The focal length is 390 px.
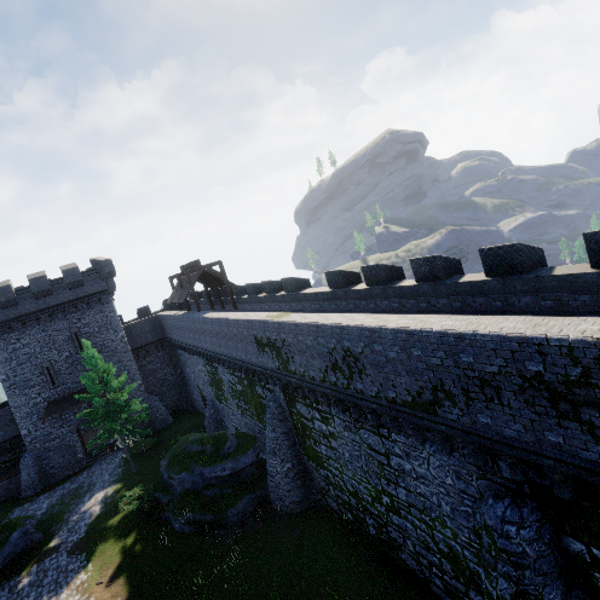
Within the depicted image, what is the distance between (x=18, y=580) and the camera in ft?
73.7

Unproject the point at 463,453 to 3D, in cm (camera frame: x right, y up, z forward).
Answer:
(443, -411, 1077)

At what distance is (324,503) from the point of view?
20.5 meters

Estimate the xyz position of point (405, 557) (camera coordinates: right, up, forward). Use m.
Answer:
(4.01, -9.69, 15.41)

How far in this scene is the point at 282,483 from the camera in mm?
20766

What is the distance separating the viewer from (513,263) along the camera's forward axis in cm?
1157

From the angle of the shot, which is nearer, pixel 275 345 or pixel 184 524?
pixel 275 345

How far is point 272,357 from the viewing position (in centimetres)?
1842

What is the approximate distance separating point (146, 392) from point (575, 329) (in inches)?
1610

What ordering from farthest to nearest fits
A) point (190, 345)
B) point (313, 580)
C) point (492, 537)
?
point (190, 345)
point (313, 580)
point (492, 537)

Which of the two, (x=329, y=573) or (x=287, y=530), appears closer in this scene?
(x=329, y=573)

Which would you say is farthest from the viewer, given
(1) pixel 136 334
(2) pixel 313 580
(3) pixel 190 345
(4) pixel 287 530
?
(1) pixel 136 334

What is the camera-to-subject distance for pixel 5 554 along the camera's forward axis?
2361 centimetres

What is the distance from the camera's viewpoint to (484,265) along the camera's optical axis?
1240 centimetres

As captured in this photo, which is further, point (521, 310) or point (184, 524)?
point (184, 524)

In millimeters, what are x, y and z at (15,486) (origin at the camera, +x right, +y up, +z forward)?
(-24072, -15706, 34164)

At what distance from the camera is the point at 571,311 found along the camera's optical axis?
1041 centimetres

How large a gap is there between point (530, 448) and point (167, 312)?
3505 cm

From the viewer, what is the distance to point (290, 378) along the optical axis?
17804 millimetres

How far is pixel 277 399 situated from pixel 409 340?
12.3m

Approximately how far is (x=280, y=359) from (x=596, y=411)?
12507mm

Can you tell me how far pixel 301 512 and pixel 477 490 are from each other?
12275 mm

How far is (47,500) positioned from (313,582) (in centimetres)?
2485
